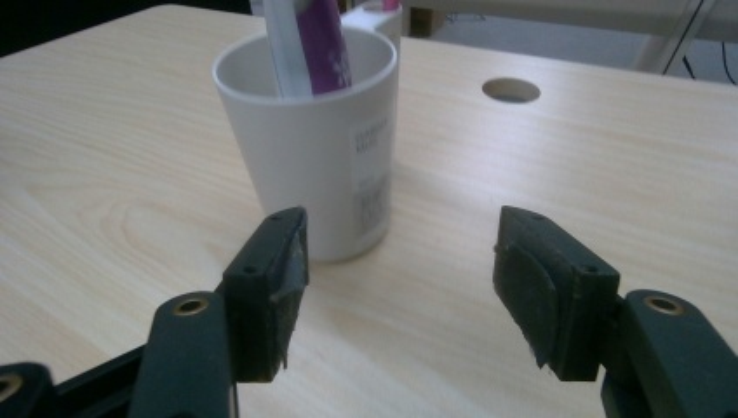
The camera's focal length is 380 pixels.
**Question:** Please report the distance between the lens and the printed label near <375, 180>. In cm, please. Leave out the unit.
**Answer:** 17.3

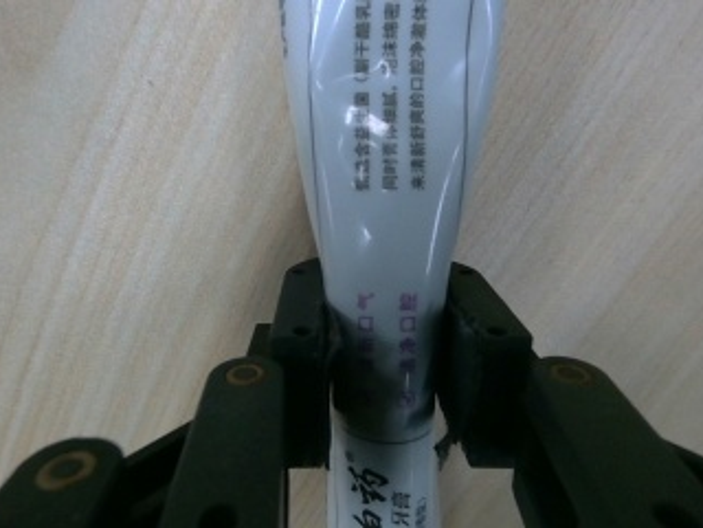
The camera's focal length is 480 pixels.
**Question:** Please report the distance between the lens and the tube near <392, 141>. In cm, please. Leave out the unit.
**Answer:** 6.6

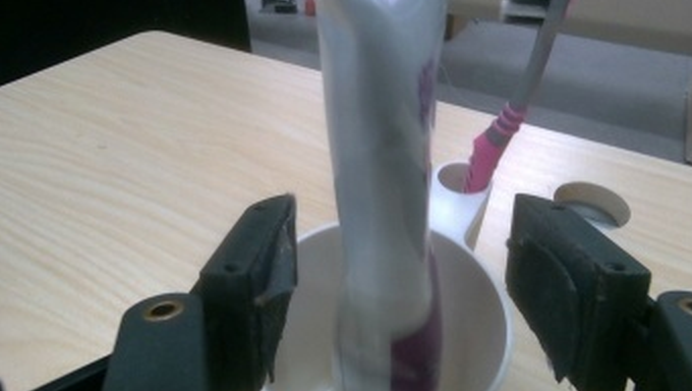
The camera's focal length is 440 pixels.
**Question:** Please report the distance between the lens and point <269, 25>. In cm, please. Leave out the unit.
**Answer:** 229.5

